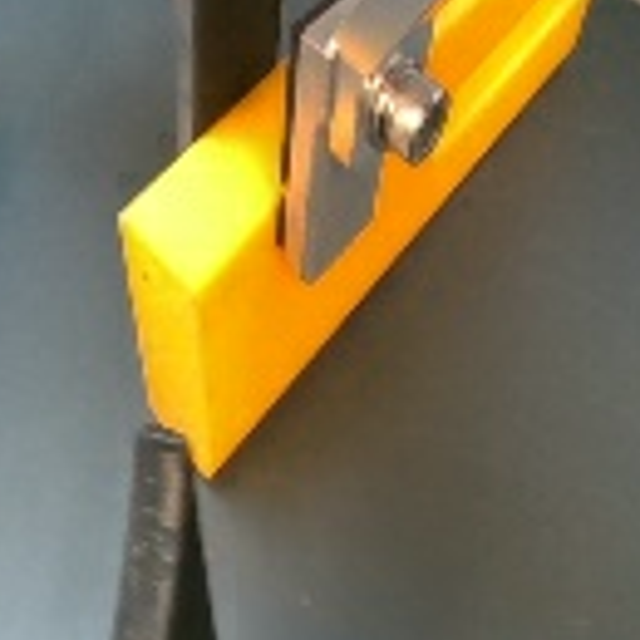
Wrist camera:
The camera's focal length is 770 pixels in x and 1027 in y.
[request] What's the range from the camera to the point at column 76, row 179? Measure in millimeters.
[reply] 212 mm
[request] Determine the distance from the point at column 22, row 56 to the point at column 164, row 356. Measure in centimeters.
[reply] 11.9 cm
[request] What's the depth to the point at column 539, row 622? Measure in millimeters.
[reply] 162 mm
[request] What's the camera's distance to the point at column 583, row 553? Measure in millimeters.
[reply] 170 mm
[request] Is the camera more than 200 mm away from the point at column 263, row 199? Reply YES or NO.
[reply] NO
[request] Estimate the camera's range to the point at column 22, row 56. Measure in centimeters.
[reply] 23.5 cm
